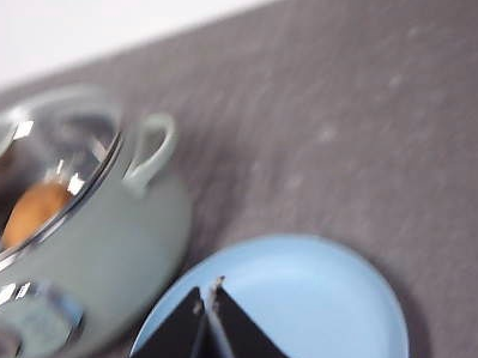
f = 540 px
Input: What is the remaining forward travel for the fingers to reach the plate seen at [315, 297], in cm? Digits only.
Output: 22.2
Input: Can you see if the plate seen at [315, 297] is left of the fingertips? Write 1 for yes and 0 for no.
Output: 0
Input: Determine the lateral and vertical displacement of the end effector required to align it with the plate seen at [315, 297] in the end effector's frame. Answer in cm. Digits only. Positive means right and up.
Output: [7.9, -13.6]
